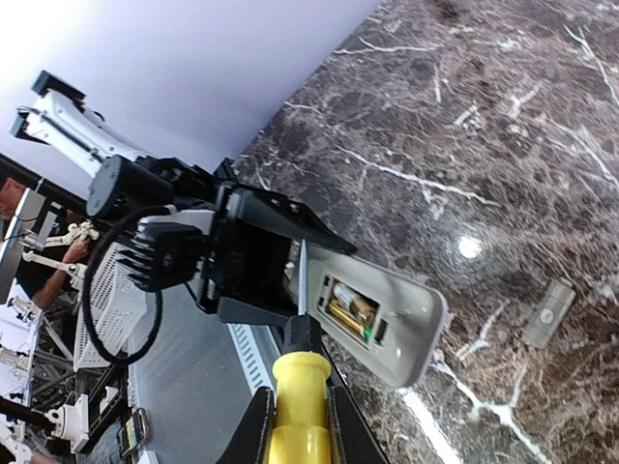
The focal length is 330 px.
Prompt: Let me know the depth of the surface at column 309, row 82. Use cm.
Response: 66.5 centimeters.

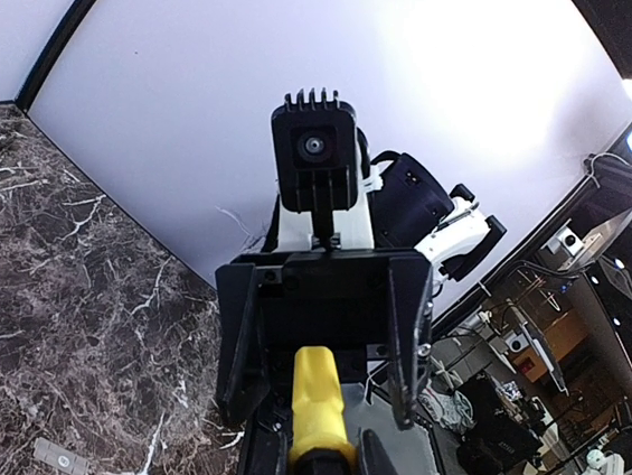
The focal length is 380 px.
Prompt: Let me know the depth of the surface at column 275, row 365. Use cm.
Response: 19.0 centimeters.

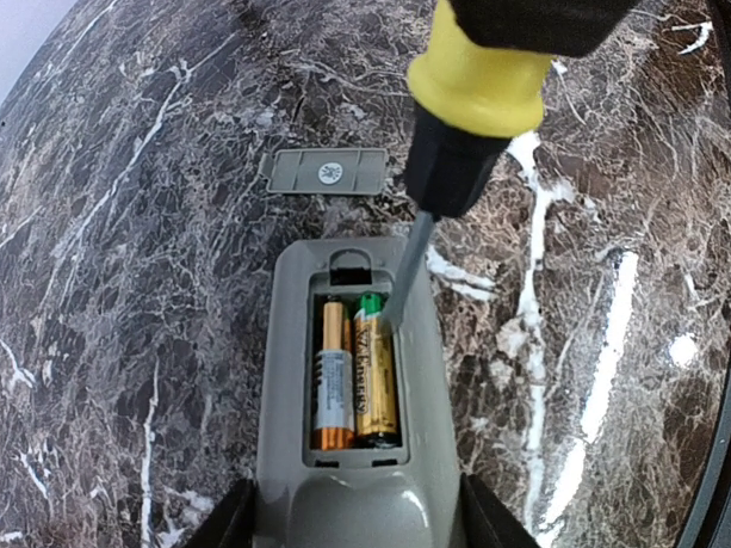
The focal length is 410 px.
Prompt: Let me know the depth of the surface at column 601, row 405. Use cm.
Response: 13.0 centimeters.

